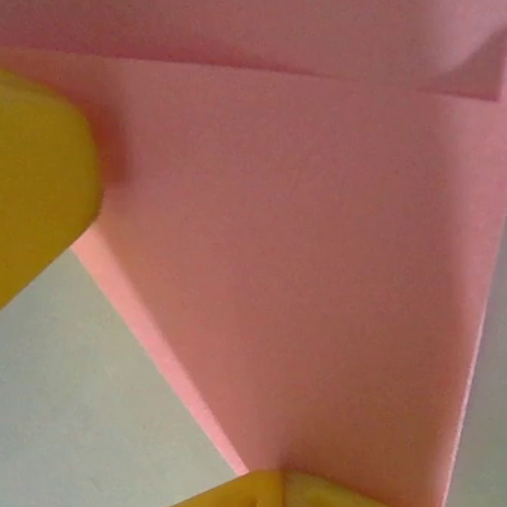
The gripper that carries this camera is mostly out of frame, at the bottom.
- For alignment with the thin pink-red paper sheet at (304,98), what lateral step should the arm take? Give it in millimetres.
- 2 mm right.
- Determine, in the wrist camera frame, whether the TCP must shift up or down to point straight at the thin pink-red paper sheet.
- Up.
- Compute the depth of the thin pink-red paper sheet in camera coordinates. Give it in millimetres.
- About 70 mm.
